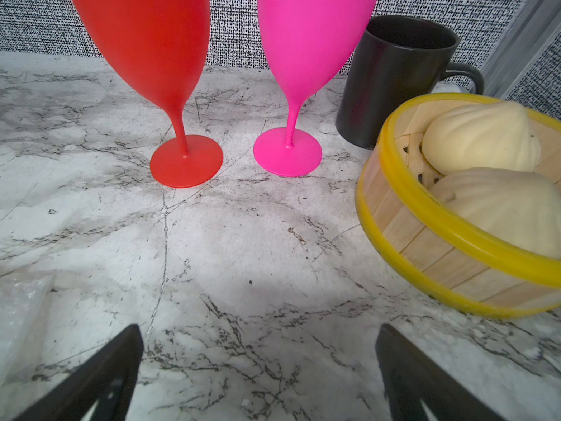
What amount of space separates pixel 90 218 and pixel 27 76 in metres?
0.323

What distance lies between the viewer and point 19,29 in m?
0.355

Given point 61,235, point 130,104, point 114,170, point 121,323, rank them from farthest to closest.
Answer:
1. point 130,104
2. point 114,170
3. point 61,235
4. point 121,323

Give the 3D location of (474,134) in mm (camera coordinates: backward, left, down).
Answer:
(-197, -147, -55)

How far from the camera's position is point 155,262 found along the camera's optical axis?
0.593ft

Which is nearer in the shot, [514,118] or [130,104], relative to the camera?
[514,118]

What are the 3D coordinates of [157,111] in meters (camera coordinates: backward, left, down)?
(-0.296, 0.161, -0.120)

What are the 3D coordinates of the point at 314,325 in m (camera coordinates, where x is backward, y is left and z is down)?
(-0.167, -0.022, 0.072)

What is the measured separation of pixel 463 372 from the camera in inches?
6.34

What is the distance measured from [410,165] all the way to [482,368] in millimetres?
149

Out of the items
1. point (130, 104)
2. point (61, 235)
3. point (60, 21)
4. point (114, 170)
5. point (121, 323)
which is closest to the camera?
point (121, 323)

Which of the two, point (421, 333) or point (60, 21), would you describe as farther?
point (60, 21)

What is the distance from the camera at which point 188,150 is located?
243 millimetres

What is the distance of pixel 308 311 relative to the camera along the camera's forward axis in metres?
0.172

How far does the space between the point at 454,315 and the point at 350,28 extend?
0.196m

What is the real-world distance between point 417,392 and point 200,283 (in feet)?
0.458

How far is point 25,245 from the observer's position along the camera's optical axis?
17.8 centimetres

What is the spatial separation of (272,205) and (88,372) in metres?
0.171

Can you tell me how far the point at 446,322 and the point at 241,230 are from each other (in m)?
0.160

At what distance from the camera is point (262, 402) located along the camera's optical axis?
0.140m

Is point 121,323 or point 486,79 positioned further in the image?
point 486,79

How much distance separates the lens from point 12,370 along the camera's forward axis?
13.3 centimetres

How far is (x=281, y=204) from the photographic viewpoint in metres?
0.225
